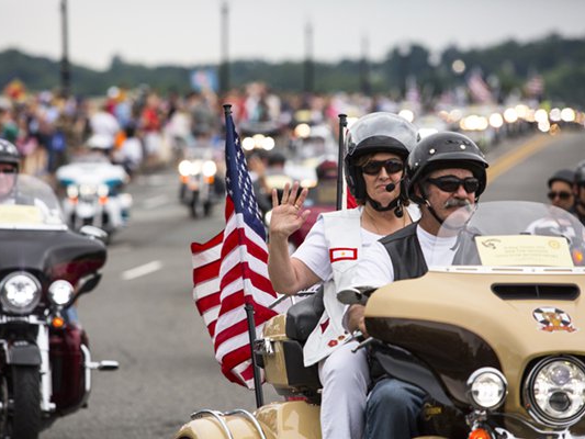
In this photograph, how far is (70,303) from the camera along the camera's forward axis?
61.8 ft

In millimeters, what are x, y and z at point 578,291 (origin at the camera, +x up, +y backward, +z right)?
(-220, -9941, 878)

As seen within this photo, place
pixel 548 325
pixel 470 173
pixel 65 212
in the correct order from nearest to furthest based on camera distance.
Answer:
pixel 548 325 < pixel 470 173 < pixel 65 212

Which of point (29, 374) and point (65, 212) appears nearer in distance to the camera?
point (29, 374)

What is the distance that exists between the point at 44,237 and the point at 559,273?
9.39m

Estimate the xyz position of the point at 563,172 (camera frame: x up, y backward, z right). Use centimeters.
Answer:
(35, -2457, 205)

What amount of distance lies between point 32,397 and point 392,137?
5384 millimetres

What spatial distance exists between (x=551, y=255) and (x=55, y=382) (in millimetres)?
8748

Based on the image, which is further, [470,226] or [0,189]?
[0,189]

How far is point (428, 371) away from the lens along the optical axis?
10.0 metres

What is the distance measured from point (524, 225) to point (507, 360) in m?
1.09

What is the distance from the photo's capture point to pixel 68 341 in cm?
1882

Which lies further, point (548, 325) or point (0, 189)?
point (0, 189)

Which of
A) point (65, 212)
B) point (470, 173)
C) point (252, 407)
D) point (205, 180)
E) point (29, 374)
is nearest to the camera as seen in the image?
point (470, 173)

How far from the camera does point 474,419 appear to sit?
963cm

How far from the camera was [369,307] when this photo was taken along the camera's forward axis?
10031 millimetres

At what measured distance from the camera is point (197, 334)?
105 feet

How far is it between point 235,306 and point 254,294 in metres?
0.11

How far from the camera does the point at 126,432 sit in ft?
69.3

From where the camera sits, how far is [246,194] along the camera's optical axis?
15298mm

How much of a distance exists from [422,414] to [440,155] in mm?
1102

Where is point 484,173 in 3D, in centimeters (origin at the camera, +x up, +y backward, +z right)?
(16, -1151, 68)

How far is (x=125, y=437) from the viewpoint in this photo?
2079 cm
